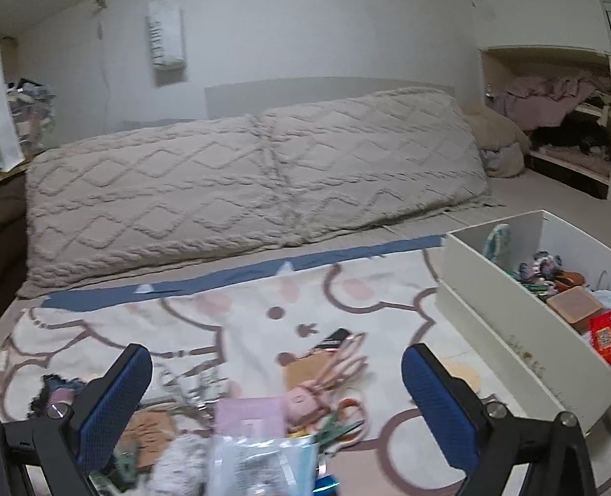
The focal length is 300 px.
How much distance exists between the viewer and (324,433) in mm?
240

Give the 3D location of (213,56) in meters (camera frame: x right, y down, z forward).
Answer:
(-0.330, -0.743, 0.941)

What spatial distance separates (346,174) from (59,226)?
704mm

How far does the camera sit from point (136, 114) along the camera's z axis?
0.95 metres

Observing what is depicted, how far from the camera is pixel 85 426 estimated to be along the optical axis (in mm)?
53

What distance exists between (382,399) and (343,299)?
0.583ft

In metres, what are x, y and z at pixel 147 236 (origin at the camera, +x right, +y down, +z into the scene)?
(-0.333, -0.027, 0.574)

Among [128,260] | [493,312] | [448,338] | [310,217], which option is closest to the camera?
[493,312]

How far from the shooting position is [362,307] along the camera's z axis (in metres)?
0.42

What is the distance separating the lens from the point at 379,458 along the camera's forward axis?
22.1 centimetres

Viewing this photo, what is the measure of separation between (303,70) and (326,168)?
1.980ft

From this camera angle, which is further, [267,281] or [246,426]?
[267,281]

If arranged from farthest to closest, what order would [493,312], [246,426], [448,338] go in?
1. [448,338]
2. [493,312]
3. [246,426]

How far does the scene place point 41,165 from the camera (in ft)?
1.73

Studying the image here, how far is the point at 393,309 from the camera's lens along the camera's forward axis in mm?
417

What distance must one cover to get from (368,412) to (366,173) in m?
0.60

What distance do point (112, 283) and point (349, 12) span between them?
1.32 metres

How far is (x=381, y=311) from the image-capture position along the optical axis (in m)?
0.41

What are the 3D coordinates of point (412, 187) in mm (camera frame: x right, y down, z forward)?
(285, -161, 752)

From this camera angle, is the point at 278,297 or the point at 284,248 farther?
the point at 284,248

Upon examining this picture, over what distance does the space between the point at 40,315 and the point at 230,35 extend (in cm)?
111.2

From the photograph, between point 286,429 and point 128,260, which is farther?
point 128,260

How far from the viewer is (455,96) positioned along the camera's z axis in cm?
125.0
